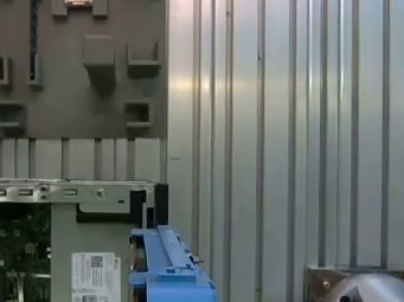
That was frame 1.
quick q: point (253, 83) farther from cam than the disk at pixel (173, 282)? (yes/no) yes
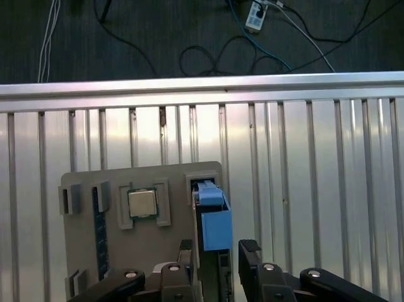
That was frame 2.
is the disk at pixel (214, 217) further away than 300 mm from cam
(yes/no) no
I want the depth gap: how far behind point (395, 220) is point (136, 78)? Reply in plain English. The gap is 836 mm.
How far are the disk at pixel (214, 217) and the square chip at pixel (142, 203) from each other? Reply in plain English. Roughly 159 mm.
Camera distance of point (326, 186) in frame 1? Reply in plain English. It's 606 mm away.
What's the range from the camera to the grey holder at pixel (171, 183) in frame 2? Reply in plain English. 321 mm or so.
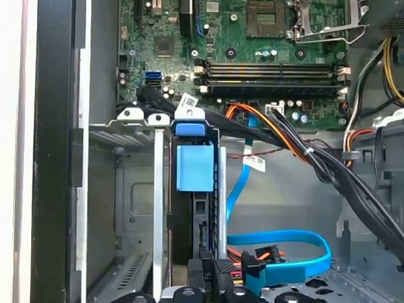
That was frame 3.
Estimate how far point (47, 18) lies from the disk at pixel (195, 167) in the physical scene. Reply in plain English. Around 113 mm.
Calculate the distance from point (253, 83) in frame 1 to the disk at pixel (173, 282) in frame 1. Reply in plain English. About 478 mm, straight-line.
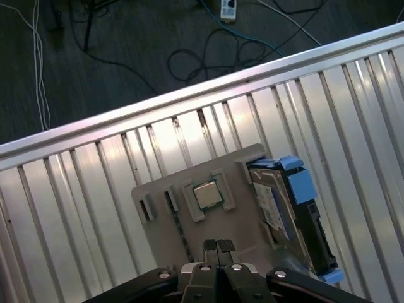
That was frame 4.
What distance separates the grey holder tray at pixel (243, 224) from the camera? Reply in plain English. The depth is 368 mm.
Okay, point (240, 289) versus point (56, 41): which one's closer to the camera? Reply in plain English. That's point (240, 289).
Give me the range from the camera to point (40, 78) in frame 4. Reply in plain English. I'd say 1207 mm.
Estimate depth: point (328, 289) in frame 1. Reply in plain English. The depth is 588 mm.
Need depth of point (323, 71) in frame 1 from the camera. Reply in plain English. Somewhere near 611 mm.
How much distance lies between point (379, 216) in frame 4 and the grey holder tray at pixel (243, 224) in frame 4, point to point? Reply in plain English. About 215 mm.
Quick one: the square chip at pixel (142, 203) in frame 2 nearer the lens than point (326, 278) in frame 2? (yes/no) no
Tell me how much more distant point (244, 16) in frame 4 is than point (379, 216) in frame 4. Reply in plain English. 864 mm, approximately.
